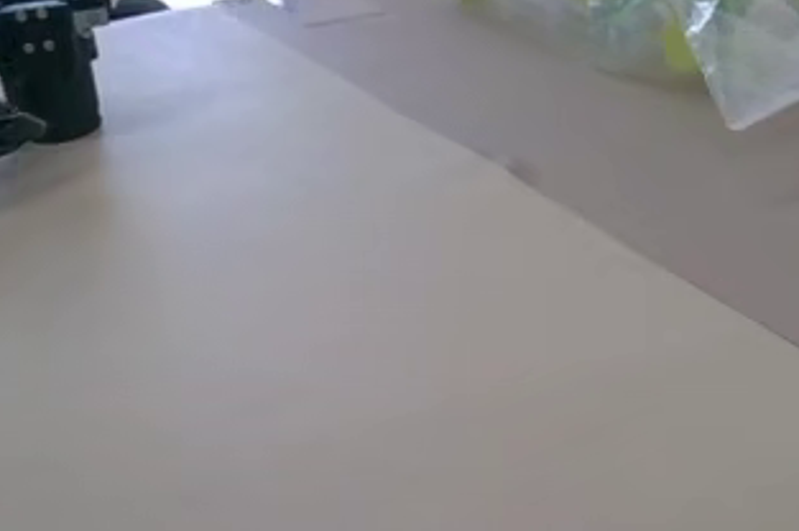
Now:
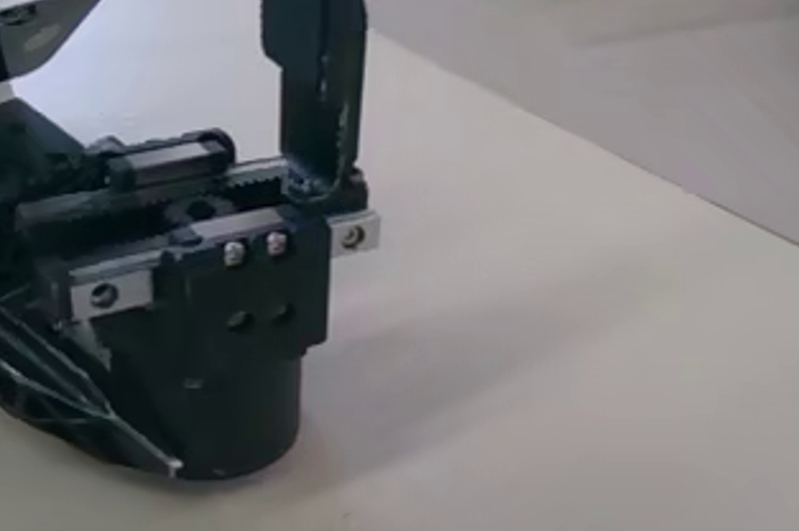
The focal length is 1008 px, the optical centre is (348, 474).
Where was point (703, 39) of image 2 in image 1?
out of view
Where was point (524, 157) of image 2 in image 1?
[682, 341]
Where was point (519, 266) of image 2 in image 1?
[657, 481]
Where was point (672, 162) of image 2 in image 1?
out of view
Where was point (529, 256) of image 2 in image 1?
[670, 468]
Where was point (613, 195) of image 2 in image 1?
[779, 393]
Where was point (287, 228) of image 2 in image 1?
moved
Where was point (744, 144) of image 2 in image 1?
out of view
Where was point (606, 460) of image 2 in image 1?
out of view
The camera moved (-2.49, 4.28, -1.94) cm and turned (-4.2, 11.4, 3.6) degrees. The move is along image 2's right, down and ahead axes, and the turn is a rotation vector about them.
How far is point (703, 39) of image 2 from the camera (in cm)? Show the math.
Match in image 1: out of view, so can't triangulate
Estimated depth: about 46.6 cm
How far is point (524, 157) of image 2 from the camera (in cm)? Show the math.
Match in image 1: (682, 341)
Lens distortion: small
With the camera's turn undone = (682, 341) rotated by (4.2, -11.4, -3.6) degrees = (463, 258)
Parallax in y = 258 - 157 = 101 px
Pixels from centre = 258 - 474 = -216 px
Depth = (focal length * move down - pixels from centre * move ahead) / parallax = (1008 * 4.28 - (-216) * (-1.94)) / 101 = (4314.24 - 419.04) / 101 = 3895.2 / 101 = 38.6 cm
